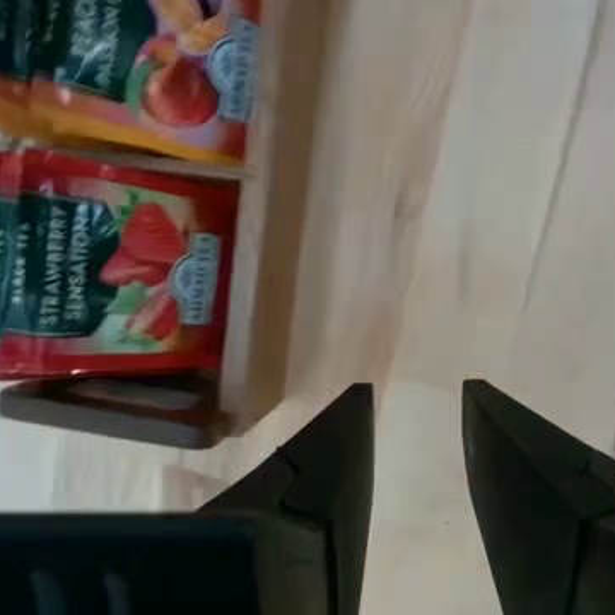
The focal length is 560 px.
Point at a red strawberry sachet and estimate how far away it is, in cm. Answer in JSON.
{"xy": [96, 246], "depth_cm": 16.8}
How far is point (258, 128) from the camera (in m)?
0.17
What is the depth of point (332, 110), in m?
0.21
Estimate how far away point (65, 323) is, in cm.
16.7
